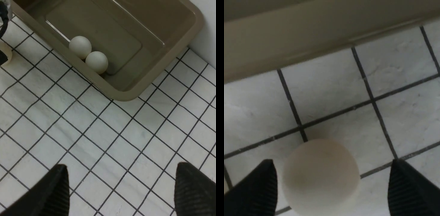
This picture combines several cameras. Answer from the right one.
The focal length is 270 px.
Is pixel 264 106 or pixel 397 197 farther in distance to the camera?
pixel 264 106

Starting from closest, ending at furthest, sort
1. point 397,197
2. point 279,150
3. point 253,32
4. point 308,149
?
point 253,32 → point 397,197 → point 308,149 → point 279,150

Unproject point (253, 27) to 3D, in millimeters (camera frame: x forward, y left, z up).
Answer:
(72, 21, 21)

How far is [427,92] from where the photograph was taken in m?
0.175

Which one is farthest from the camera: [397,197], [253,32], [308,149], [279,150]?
[279,150]

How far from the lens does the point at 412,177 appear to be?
0.317ft

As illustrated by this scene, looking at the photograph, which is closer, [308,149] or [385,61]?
[308,149]

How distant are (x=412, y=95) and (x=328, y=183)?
8.2 centimetres

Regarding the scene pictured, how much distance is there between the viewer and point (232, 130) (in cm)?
15.4

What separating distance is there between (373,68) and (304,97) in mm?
47

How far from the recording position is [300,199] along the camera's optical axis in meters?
0.127

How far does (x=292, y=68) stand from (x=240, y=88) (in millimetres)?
33

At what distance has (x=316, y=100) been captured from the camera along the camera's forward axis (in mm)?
163

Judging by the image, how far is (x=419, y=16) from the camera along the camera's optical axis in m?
0.082

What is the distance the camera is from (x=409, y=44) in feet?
0.579

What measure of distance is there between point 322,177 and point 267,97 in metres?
0.061

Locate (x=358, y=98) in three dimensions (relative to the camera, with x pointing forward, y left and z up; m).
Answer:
(0.168, -0.016, 0.006)

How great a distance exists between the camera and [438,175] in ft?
0.556

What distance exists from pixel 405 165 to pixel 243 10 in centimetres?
12.5

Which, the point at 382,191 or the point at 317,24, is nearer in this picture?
the point at 317,24

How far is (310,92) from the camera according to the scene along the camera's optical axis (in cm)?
16.3

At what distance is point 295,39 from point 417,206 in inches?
2.54

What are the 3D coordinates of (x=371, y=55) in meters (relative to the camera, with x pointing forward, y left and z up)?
(0.172, -0.025, 0.033)
